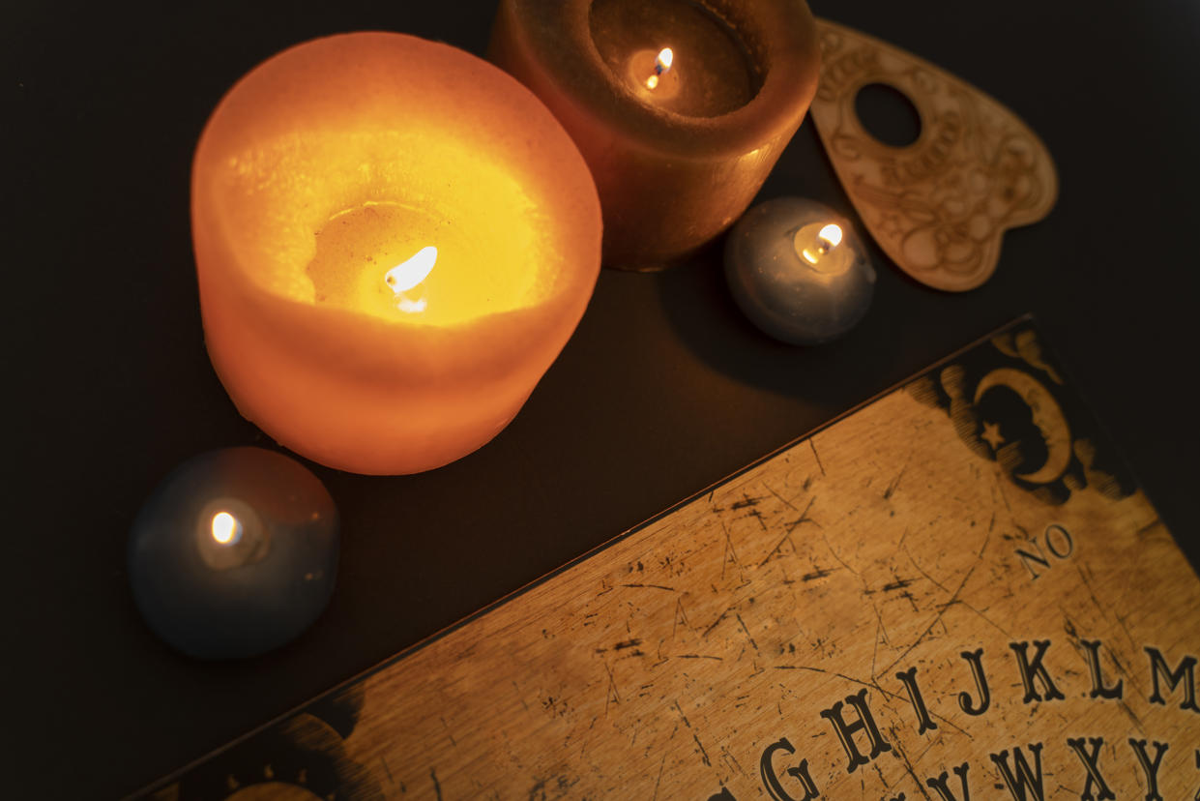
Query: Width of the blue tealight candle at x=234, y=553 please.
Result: 0.049 m
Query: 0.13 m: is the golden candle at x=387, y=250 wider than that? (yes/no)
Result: no
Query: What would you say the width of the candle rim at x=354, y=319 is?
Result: It's about 0.091 m across.
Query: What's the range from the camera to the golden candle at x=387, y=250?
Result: About 0.288 m.
